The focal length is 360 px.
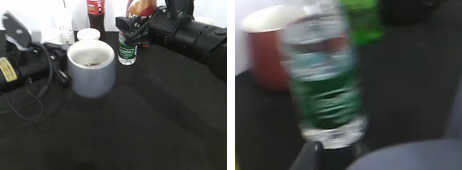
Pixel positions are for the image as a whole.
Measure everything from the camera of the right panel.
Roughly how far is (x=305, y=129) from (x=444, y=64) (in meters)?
0.178

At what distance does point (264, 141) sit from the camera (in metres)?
0.335

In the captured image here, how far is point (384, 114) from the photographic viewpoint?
34.6 cm

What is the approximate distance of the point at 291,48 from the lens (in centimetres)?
27.1

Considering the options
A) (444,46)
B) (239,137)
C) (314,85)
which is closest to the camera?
(314,85)

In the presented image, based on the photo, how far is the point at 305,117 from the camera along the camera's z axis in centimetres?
30.7

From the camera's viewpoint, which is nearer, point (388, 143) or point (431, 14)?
point (388, 143)

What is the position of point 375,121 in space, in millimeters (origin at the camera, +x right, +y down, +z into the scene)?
(25, 33, 340)

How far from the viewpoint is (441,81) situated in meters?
0.379

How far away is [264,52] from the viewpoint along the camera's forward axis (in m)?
0.376

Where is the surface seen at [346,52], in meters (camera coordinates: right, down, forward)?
(-0.001, -0.025, 0.282)

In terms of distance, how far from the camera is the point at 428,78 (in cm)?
38.7

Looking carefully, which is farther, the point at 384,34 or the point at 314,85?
the point at 384,34

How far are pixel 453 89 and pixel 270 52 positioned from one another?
189 millimetres

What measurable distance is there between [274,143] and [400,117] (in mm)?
118

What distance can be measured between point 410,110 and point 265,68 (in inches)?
6.23

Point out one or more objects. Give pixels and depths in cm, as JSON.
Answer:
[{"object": "red mug", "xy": [268, 45], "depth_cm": 37.2}]

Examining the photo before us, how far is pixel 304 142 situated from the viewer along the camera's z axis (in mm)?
327
